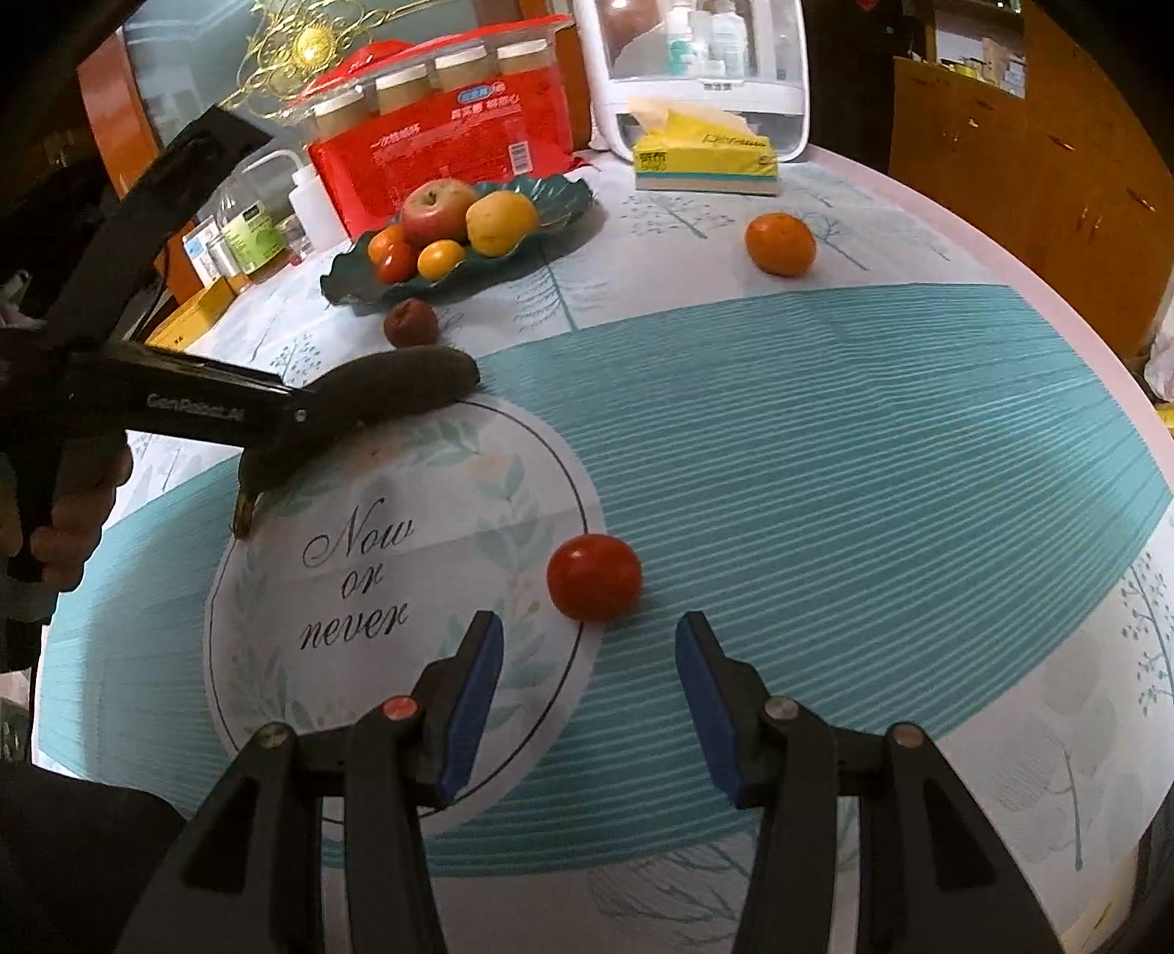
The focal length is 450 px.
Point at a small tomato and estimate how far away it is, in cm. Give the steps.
Position in the image: (595, 577)
Edges: (546, 578), (643, 578)
Size in pixels = 643 − 546 = 97 px
Physical size ≈ 2.8 cm
Depth = focal length × physical size ÷ size in pixels = 450 × 2.8 ÷ 97 = 13.0 cm
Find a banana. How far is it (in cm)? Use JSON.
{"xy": [400, 390], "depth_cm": 19.3}
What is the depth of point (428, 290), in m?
0.273
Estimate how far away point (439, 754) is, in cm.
6.7
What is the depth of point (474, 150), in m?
0.360
